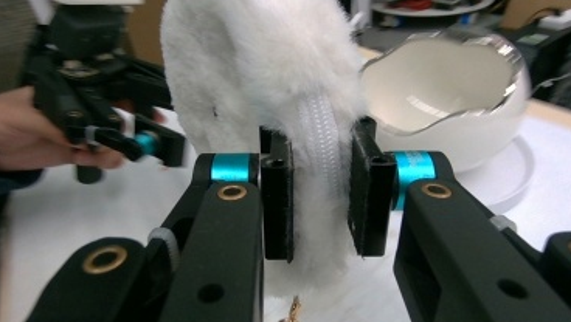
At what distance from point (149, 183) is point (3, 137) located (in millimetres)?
127

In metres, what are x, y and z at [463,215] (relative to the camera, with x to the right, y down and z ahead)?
(0.035, 0.011, 0.066)

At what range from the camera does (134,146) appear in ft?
0.706

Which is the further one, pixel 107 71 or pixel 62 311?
pixel 107 71

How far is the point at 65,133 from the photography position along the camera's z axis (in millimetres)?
206

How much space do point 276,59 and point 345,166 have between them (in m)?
0.039

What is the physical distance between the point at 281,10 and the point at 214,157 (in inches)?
1.90

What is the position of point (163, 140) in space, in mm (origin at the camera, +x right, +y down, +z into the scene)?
(-78, -14, 217)

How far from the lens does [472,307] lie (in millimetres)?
49

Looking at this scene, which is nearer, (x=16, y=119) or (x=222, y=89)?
(x=222, y=89)

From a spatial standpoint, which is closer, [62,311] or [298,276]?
[62,311]

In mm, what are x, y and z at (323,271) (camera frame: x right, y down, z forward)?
(14, 40, 122)

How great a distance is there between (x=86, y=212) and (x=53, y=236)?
0.032 metres

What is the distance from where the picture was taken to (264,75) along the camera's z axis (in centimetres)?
10.1

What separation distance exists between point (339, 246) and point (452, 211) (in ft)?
0.186

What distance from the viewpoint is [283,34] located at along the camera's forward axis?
0.100m

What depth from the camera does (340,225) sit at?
0.370 feet

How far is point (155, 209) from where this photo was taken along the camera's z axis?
315 millimetres

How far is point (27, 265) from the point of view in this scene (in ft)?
0.914

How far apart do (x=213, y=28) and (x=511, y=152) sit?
0.300 meters

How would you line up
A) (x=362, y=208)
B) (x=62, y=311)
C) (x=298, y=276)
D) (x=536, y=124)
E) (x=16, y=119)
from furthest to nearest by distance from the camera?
1. (x=536, y=124)
2. (x=16, y=119)
3. (x=298, y=276)
4. (x=362, y=208)
5. (x=62, y=311)

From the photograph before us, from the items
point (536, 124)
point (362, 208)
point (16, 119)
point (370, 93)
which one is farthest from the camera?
point (536, 124)

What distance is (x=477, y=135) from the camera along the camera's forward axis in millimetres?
230
